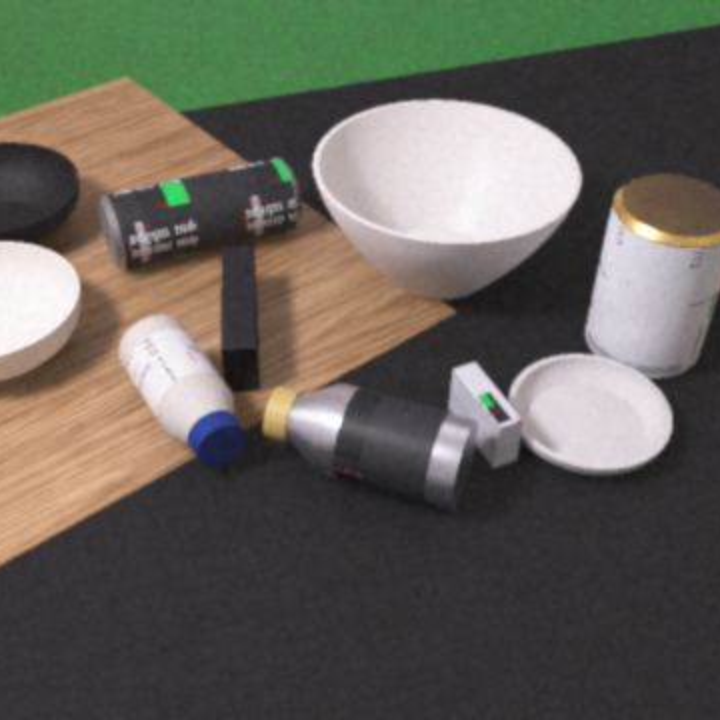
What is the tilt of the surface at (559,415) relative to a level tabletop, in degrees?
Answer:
0 degrees
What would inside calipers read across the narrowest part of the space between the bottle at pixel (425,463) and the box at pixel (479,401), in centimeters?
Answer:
0.9 centimeters
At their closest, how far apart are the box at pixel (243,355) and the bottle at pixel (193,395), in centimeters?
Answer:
0.6 centimeters
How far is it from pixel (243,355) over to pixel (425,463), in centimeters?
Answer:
13.9 centimeters
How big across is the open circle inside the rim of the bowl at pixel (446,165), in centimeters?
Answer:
16.9 centimeters
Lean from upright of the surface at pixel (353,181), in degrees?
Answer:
31 degrees
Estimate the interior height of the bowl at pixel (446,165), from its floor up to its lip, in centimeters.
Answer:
7.7 centimeters
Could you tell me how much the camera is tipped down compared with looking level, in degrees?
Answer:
42 degrees
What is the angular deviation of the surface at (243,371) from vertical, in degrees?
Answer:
0 degrees
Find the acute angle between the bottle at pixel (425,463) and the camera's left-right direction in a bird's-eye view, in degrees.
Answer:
20 degrees
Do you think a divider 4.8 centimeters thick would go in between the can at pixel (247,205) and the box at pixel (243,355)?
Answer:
No
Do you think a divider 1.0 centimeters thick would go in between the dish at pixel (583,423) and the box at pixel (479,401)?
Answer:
No
